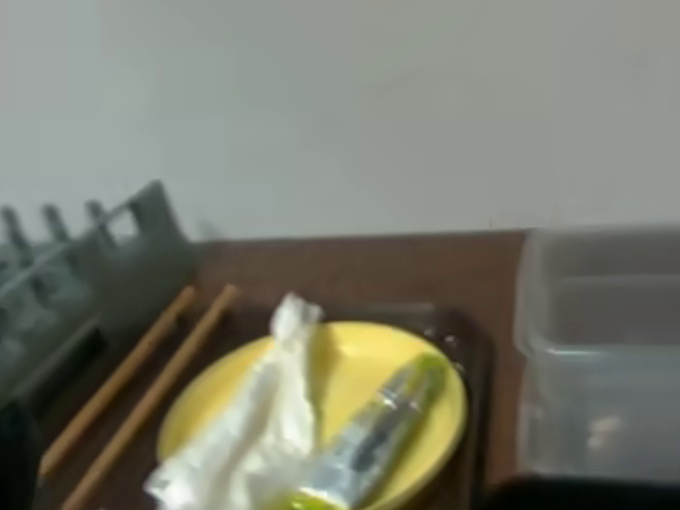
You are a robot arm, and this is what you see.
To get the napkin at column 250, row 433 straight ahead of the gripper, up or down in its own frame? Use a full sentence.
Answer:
In the tool frame, the vertical direction toward the napkin at column 250, row 433 is down.
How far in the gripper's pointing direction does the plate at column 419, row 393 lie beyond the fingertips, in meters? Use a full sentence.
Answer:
In the gripper's forward direction, the gap from the tips to the plate at column 419, row 393 measures 0.239 meters.
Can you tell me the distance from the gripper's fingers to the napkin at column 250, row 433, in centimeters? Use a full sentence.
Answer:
The distance from the fingertips to the napkin at column 250, row 433 is 31.3 centimeters.
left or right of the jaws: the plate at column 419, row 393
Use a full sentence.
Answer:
Relative to my fingers, the plate at column 419, row 393 is on my right.
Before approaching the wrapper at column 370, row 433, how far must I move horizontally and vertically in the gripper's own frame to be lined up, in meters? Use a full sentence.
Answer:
The alignment correction needed for the wrapper at column 370, row 433 in the gripper's own frame is 0.008 meters to the right and 0.185 meters down.
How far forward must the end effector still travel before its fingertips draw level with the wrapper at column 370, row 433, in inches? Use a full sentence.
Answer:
To be level with the wrapper at column 370, row 433, the gripper must still advance 8.1 inches.
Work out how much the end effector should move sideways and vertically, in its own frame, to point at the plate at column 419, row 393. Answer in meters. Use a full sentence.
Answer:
The in-plane displacement from the gripper axis to the plate at column 419, row 393 amounts to 0.037 meters to the right and 0.185 meters down.
